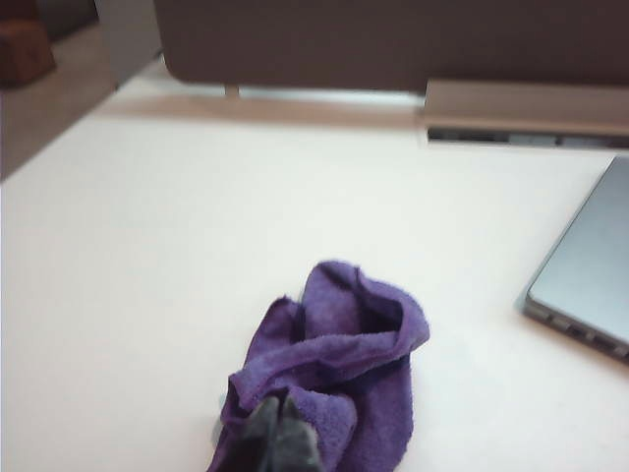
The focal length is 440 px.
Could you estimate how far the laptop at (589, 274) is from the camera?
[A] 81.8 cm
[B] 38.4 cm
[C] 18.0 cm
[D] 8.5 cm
B
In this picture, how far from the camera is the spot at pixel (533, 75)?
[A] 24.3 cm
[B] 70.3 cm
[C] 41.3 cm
B
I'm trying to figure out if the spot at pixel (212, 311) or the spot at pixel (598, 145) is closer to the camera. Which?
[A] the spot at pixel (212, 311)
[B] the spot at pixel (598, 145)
A
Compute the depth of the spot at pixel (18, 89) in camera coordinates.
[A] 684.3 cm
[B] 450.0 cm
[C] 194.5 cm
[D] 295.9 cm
D
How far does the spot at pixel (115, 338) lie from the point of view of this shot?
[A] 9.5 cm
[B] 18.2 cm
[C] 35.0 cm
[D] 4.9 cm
C
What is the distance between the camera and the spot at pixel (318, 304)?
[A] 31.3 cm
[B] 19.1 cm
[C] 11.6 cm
A
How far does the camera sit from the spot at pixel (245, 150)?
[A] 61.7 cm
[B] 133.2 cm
A
